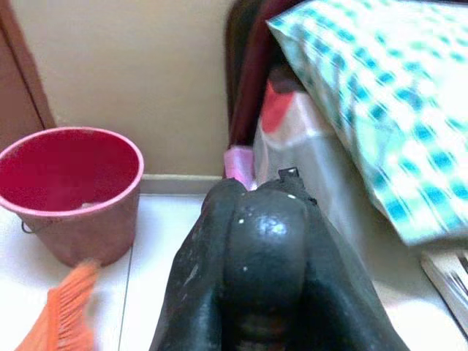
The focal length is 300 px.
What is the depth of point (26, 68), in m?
0.658
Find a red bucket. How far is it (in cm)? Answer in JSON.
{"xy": [96, 191], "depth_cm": 83.7}
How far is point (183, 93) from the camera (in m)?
0.725
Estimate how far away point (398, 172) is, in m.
0.231
